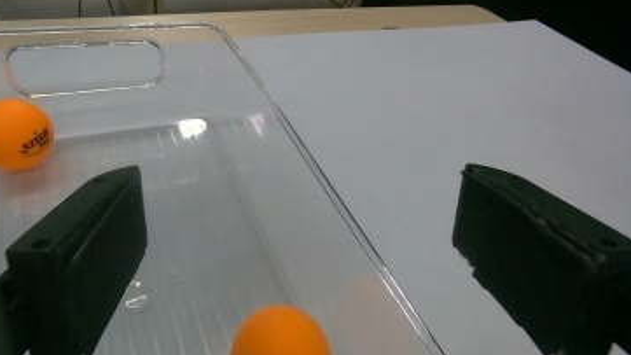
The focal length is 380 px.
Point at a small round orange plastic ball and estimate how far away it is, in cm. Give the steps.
Location: (11, 130)
Edge pixels: (11, 98), (11, 170)
Apparent span = 170 − 98 = 72 px
Physical span ≈ 4.0 cm
Depth = focal length × physical span / apparent span = 380 × 4.0 / 72 = 21.1 cm
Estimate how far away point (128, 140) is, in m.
0.260
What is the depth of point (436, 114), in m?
0.346
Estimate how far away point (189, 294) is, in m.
0.191
